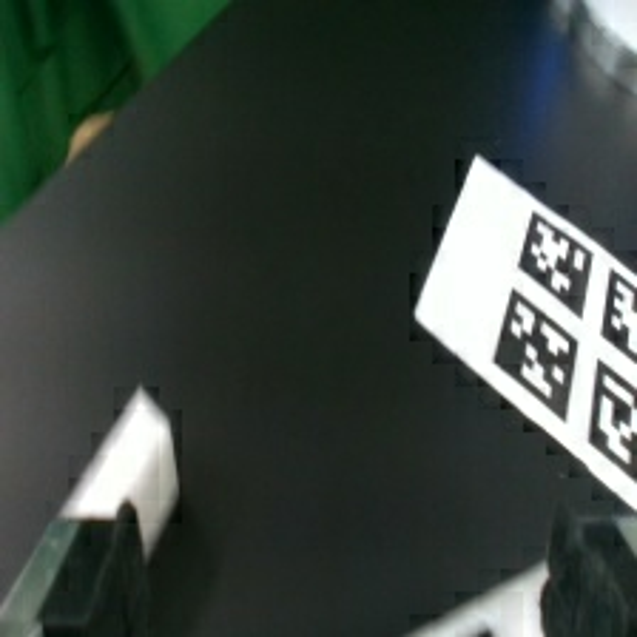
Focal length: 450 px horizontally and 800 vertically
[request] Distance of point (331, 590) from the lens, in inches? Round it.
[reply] about 9 in
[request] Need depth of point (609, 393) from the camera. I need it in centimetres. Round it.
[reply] about 30 cm
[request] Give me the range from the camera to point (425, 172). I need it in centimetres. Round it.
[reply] about 37 cm
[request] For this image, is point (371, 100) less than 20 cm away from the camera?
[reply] no
